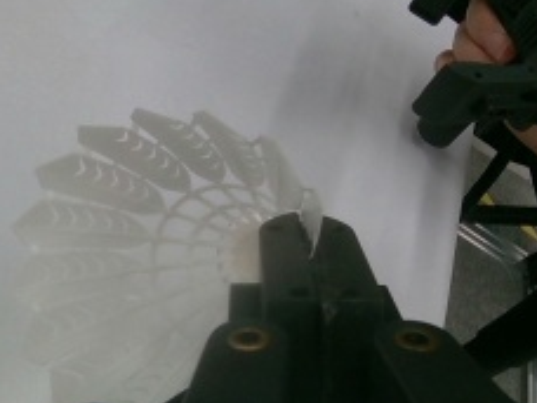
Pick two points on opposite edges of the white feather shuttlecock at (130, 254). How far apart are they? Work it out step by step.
Real size ≈ 9.9 cm
Endpoints: (39, 361), (235, 132)
Apparent size = √((235 - 39)² + (361 - 132)²) = 301 px
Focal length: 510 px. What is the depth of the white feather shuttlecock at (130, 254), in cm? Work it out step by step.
Depth = focal length × real size / apparent size = 510 × 9.9 / 301 = 16.8 cm
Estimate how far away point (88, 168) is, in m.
0.162
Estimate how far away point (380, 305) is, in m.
0.080
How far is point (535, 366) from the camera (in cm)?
124.1
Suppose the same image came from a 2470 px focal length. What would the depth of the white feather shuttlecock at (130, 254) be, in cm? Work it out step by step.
Depth = focal length × real size / apparent size = 2470 × 9.9 / 301 = 81.2 cm
